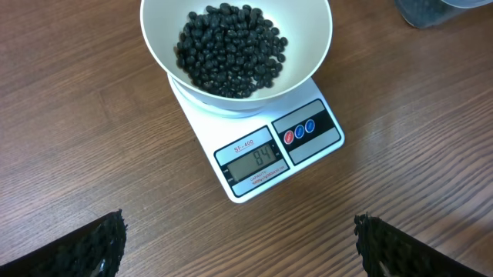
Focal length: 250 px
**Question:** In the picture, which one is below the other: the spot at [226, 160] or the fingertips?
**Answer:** the fingertips

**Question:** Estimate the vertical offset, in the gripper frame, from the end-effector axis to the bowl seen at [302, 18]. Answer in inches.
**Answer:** 2.8in up

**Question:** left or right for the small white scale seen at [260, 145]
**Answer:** right

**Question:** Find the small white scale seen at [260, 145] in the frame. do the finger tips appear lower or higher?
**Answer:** lower

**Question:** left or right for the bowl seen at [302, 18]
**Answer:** right

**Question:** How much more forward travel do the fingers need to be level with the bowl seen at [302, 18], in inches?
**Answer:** 8.7in

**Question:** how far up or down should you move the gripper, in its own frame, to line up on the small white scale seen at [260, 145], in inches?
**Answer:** 2.2in down

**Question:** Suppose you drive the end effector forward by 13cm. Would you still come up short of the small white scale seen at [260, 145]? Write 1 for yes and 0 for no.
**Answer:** 1

